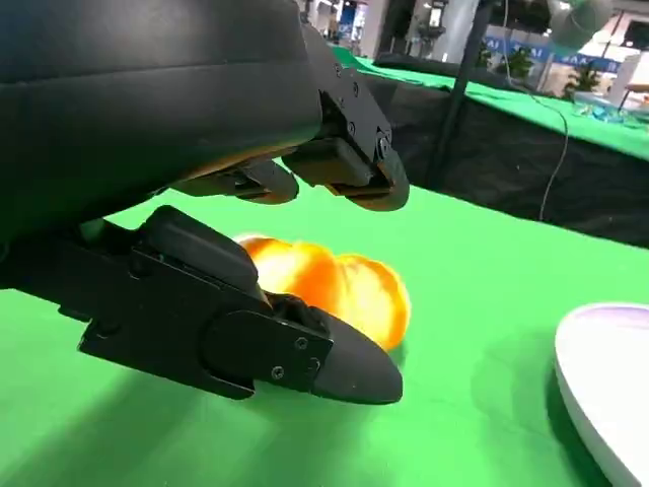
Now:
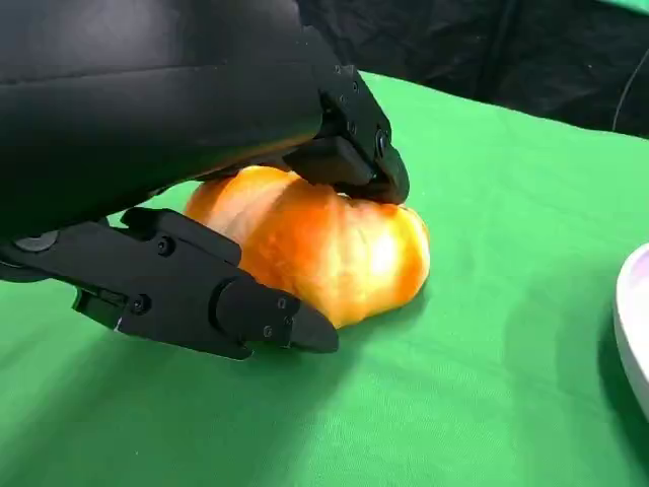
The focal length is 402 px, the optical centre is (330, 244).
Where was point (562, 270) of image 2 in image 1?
[511, 332]
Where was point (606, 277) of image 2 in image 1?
[546, 339]
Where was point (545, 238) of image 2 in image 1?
[495, 307]
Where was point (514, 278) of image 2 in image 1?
[475, 338]
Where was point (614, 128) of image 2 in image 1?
[541, 219]
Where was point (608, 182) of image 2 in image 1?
[541, 263]
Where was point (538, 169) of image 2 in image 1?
[486, 251]
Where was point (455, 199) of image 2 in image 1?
[421, 272]
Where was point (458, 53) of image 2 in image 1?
[410, 149]
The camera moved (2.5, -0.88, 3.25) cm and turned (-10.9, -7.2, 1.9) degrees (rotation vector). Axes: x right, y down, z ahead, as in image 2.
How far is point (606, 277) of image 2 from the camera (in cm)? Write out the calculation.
Same point in image 1: (546, 339)
Lens distortion: small
With the camera's turn undone = (546, 339) rotated by (10.9, 7.2, -1.9) degrees = (611, 257)
Disparity in y = 257 − 277 = -20 px
Pixels from centre = 257 − 244 = 13 px
Depth = (focal length × move down − pixels from centre × move ahead) ÷ disparity = (402 × (-0.88) − 13 × 3.25) ÷ (-20) = (-353.76 − 42.25) ÷ (-20) = -396.01 ÷ (-20) = 19.8 cm
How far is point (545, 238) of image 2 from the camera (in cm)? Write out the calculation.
Same point in image 1: (495, 307)
Lens distortion: small
With the camera's turn undone = (495, 307) rotated by (10.9, 7.2, -1.9) degrees = (556, 225)
Disparity in y = 225 − 238 = -13 px
Pixels from centre = 225 − 244 = -19 px
Depth = (focal length × move down − pixels from centre × move ahead) ÷ disparity = (402 × (-0.88) − (-19) × 3.25) ÷ (-13) = (-353.76 − (-61.75)) ÷ (-13) = -292.01 ÷ (-13) = 22.5 cm
